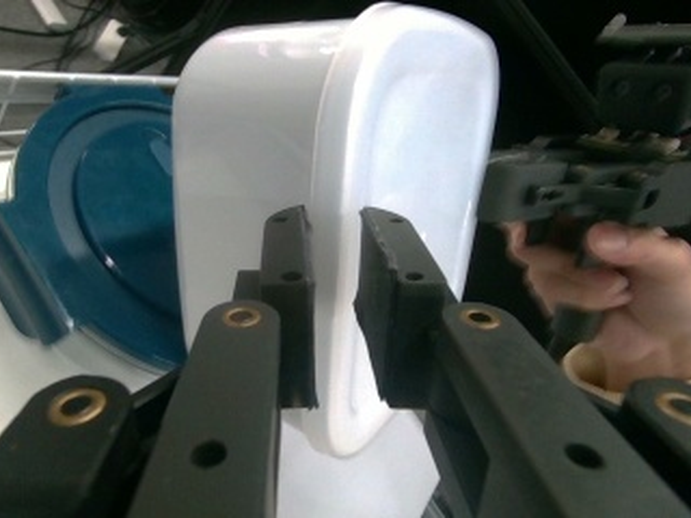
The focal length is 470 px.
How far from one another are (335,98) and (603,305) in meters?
0.21

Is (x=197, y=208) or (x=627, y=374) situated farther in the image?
(x=627, y=374)

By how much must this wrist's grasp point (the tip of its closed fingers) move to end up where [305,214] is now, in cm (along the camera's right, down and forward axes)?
(-0.6, -0.7, 1.9)

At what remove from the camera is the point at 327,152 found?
0.13m

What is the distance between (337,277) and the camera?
0.13 m

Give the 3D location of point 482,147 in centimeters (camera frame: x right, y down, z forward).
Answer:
(5.8, -4.7, 20.5)

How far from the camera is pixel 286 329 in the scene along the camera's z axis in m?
0.09

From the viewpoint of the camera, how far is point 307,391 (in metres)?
0.09

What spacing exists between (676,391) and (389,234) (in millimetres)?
56

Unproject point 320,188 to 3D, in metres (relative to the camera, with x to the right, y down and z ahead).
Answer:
(-0.007, -0.019, 0.129)

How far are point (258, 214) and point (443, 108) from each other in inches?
3.46

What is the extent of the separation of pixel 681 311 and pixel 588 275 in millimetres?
53

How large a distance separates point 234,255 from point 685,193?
199 mm

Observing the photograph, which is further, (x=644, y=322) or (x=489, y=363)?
(x=644, y=322)

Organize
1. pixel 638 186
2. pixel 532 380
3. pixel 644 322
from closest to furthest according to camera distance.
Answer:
pixel 532 380 → pixel 638 186 → pixel 644 322

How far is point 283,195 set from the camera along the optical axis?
14.0 cm

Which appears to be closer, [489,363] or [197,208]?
[489,363]

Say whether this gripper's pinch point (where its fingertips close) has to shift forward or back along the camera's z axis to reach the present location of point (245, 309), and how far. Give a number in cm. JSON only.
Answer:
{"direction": "back", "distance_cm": 3.0}

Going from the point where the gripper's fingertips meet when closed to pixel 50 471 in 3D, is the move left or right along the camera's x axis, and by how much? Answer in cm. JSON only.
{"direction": "left", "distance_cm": 2.6}

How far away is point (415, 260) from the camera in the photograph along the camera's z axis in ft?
0.30

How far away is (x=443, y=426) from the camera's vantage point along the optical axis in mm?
79

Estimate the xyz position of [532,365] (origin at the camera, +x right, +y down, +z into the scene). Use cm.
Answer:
(2.5, 1.5, 6.7)

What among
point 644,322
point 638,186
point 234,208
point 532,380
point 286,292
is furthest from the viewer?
point 644,322

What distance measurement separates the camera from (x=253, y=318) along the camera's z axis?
0.252ft

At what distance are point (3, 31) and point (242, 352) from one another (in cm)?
171.7

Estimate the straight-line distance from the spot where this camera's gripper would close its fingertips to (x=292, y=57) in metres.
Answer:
0.06

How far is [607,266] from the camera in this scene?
24.5cm
